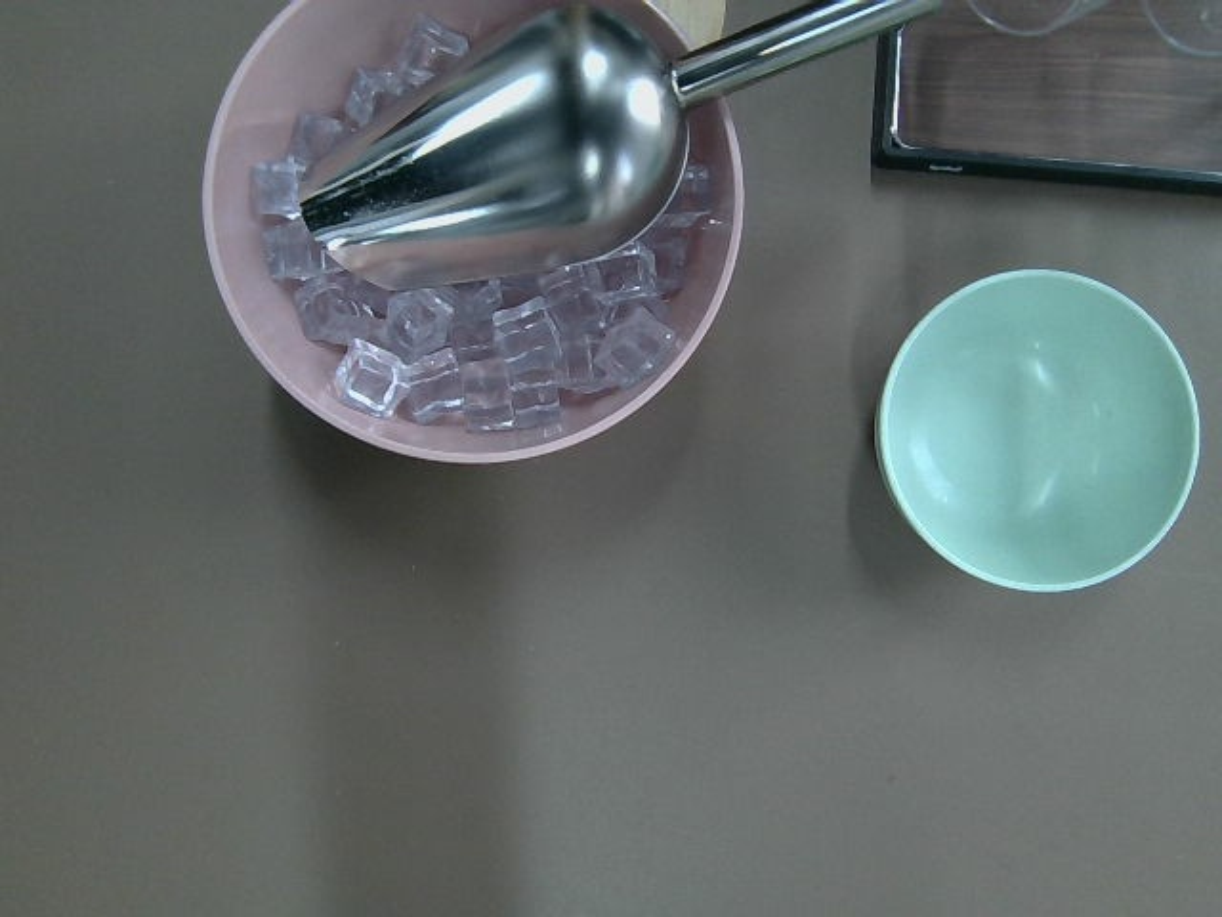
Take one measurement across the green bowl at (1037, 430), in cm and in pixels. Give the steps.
Physical size ≈ 13.5 cm
Edge pixels: (925, 316), (1154, 545)
Size in pixels = √((1154 - 925)² + (545 - 316)²) = 324 px
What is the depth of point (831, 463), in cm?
42.0
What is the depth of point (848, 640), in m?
0.41
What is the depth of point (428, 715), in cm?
40.7
